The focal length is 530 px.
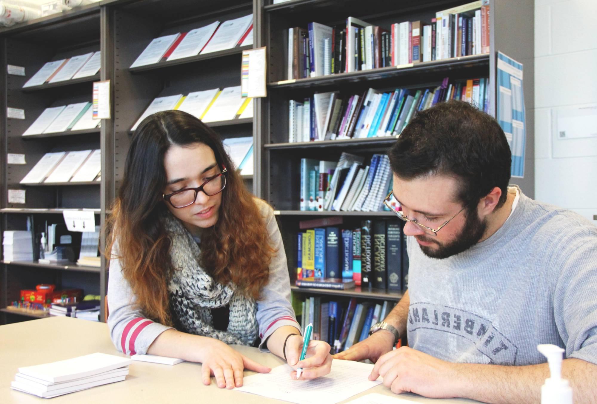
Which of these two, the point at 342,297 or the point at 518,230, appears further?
the point at 342,297

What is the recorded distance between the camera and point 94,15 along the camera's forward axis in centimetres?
331

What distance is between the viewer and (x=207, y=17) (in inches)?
130

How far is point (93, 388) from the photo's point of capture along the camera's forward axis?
113 centimetres

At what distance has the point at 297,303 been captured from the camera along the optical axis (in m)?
2.72

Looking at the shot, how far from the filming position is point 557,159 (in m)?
2.34

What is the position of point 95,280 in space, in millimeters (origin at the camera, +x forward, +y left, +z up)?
(3758, 1426, -551)

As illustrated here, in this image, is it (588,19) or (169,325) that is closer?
(169,325)

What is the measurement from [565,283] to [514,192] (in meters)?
0.28

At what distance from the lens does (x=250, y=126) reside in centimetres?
314

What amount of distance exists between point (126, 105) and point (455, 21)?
6.57 ft

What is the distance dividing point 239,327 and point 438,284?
0.60 meters

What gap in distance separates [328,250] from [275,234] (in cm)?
99

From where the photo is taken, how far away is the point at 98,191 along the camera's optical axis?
374cm

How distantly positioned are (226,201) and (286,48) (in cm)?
142

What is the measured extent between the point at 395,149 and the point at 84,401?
816 mm

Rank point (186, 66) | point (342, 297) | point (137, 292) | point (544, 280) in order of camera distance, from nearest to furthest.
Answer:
1. point (544, 280)
2. point (137, 292)
3. point (342, 297)
4. point (186, 66)

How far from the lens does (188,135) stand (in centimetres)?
149

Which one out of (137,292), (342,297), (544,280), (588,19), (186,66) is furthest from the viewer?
(186,66)

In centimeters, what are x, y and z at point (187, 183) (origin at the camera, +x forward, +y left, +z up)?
(148, 31, 5)

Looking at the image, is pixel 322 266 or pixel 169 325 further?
pixel 322 266

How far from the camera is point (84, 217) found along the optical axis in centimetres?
336

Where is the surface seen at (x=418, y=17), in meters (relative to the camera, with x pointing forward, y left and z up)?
(2.63, -0.59, 0.91)
